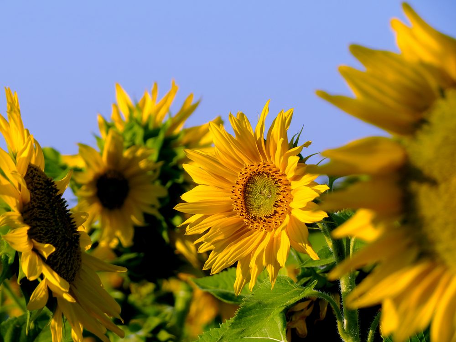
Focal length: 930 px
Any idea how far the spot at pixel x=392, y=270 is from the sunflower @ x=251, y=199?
roughly 9.8 inches
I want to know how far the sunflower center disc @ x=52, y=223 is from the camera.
roughly 35.8 inches
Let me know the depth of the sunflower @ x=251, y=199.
roughly 34.0 inches
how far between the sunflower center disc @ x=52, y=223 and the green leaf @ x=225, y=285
roughly 7.6 inches
